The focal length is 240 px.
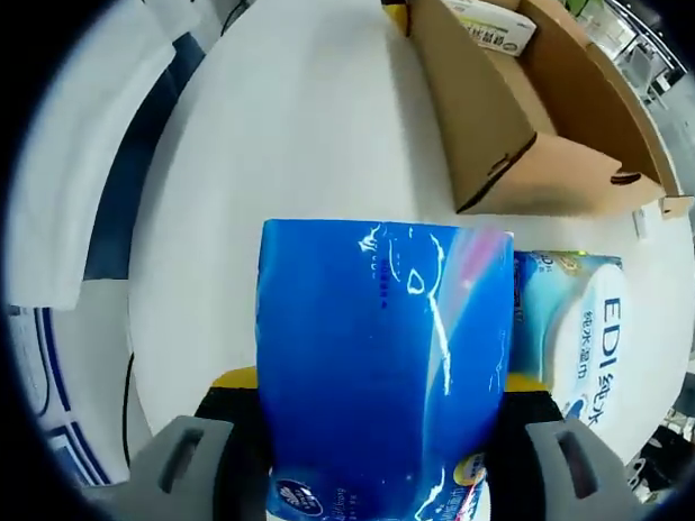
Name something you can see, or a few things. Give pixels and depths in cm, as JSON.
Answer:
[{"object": "box", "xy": [521, 93], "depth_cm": 5.2}]

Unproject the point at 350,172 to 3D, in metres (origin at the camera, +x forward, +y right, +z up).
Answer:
(0.149, 0.001, 0.058)

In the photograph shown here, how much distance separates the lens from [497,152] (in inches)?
2.98

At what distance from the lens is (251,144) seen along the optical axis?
0.159 meters

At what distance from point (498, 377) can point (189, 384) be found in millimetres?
200

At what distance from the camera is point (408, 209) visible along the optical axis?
0.142 meters

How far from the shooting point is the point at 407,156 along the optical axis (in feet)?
0.483

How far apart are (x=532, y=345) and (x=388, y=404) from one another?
0.070m

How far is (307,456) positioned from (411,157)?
170mm

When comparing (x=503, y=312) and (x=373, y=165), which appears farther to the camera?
(x=373, y=165)

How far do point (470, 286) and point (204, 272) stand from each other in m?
0.163

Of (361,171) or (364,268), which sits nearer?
(364,268)

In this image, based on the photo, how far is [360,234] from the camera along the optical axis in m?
0.063

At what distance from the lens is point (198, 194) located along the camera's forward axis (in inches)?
6.17

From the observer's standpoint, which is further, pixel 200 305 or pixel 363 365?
pixel 200 305

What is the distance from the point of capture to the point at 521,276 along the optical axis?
8.4cm

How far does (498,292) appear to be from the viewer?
0.192 feet

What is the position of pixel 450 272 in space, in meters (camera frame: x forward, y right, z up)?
(0.059, 0.027, -0.003)
